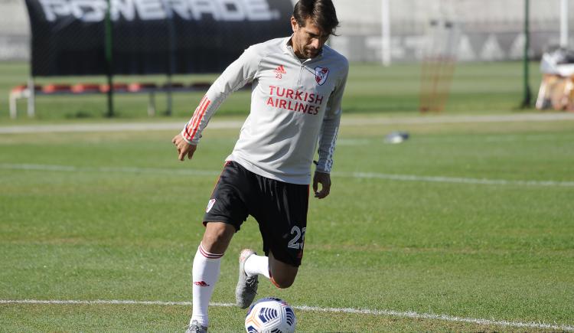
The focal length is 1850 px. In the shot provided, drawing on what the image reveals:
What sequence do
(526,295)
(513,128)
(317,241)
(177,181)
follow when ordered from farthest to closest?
(513,128)
(177,181)
(317,241)
(526,295)

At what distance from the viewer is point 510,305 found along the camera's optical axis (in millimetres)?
12625

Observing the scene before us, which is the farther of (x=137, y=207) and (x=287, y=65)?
(x=137, y=207)

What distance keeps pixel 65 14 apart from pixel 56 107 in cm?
1315

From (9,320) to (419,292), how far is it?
3231 millimetres

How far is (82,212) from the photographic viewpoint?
2111 centimetres

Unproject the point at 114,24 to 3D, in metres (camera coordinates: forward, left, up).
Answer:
(50.78, 4.73, 3.90)

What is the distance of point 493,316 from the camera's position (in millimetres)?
12031

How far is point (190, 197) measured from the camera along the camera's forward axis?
76.7 feet

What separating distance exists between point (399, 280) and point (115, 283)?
2.21m

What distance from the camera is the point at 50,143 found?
122ft

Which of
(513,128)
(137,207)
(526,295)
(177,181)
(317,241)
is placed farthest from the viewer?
(513,128)

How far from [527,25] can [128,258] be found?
3432 centimetres

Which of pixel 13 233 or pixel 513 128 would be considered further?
pixel 513 128

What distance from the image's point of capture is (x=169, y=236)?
724 inches

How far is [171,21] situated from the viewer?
171ft

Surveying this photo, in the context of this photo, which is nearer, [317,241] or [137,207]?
[317,241]

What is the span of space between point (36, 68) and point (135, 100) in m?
21.6

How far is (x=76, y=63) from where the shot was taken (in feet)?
166

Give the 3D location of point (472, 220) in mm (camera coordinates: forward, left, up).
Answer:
(19687, -1970, -569)

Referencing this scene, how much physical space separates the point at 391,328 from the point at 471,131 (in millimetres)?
28545

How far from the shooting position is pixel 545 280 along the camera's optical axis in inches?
561

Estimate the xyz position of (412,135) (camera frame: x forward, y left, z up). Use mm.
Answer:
(38937, -2627, 659)
